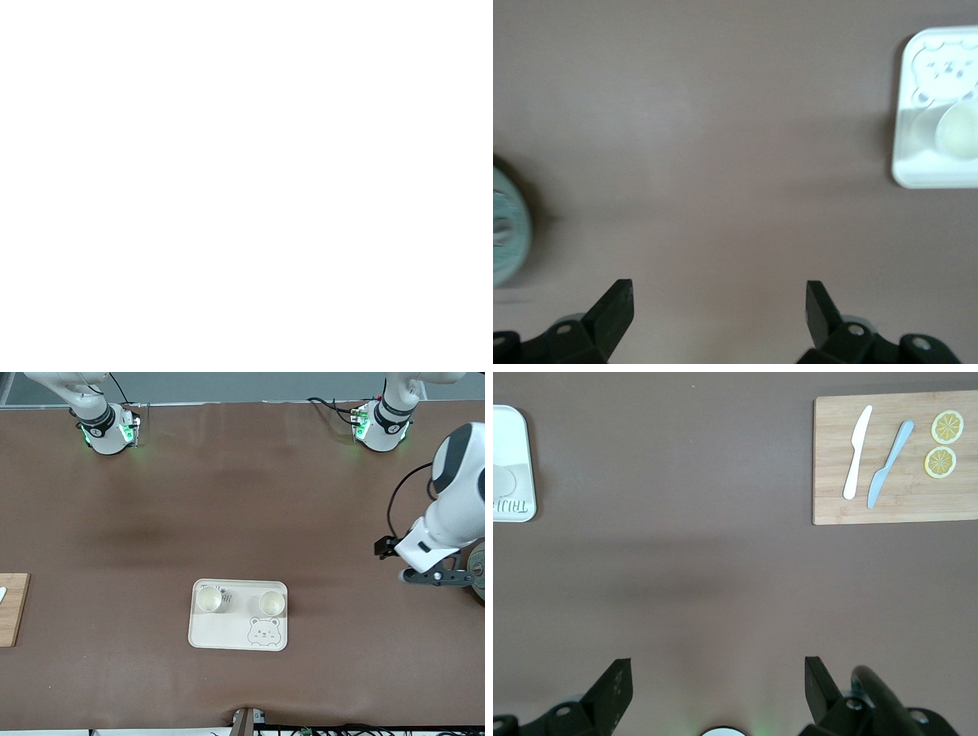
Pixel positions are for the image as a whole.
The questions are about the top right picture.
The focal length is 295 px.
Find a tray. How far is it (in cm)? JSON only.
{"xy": [917, 163], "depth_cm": 43.5}
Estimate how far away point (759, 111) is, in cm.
44.2
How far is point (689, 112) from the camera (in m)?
0.448
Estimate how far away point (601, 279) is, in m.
0.524
